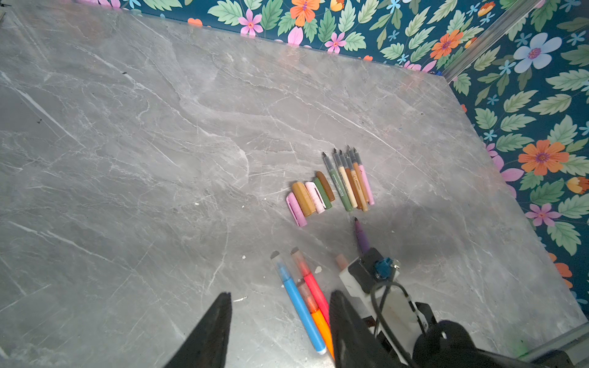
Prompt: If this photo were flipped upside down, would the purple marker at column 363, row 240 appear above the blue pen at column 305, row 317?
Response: No

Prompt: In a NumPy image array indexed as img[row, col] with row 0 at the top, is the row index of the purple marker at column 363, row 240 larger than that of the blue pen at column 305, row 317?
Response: No

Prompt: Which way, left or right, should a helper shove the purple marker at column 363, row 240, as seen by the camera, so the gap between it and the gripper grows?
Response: Right

